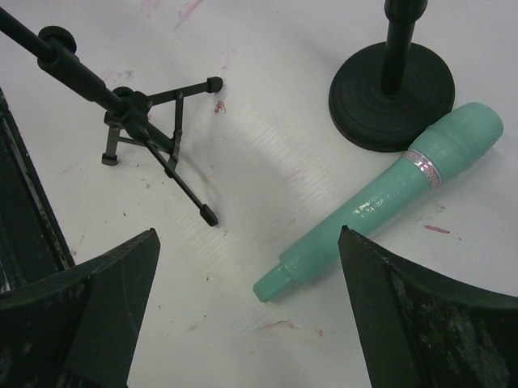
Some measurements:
Operator: How much left-right adjustment before the fingers are lined up with the mint-green microphone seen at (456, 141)? A rough figure will do.
Robot: Right by 0.15 m.
Operator: State the lateral offset of the stand seen at (392, 89) with respect to the gripper tips. A rough figure will do.
Robot: Right by 0.12 m.
Operator: How much does the wrist need to advance for the fingertips to be even with the stand seen at (392, 89)? A rough figure will do.
Robot: About 0.17 m.
